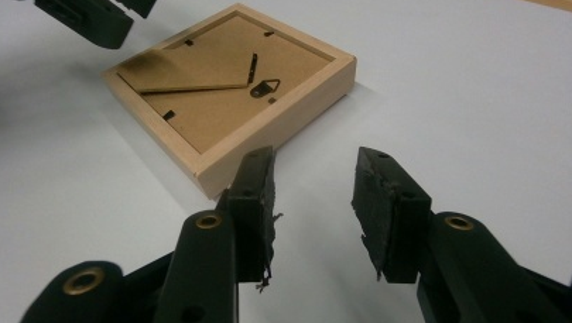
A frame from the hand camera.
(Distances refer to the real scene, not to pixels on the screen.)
Q: distance from the spot at (325, 117) to the spot at (61, 153)?
A: 17.7 centimeters
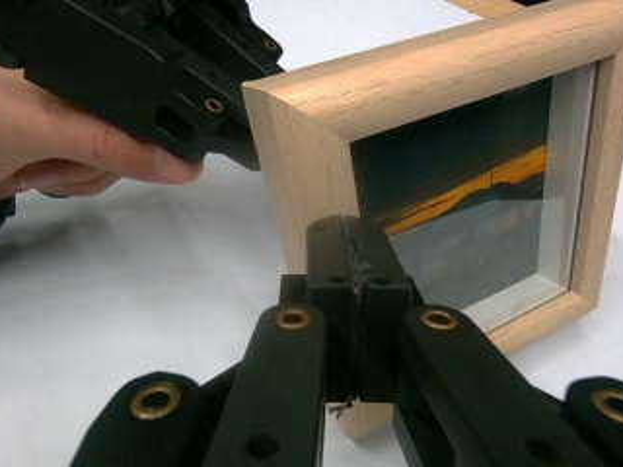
Q: distance from the spot at (351, 384) to the spot at (569, 407)?
A: 3.9 centimeters
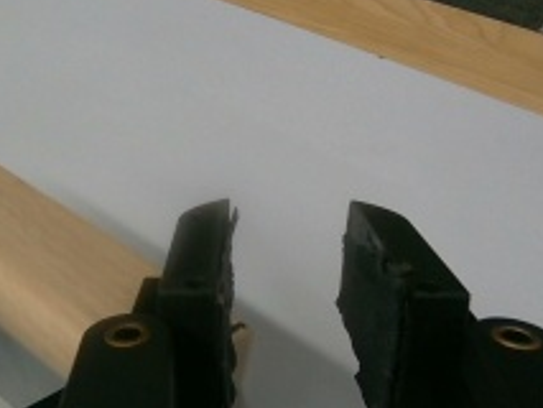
Q: distance from the spot at (302, 44) to the spot at (536, 110)?
A: 14.4 centimeters
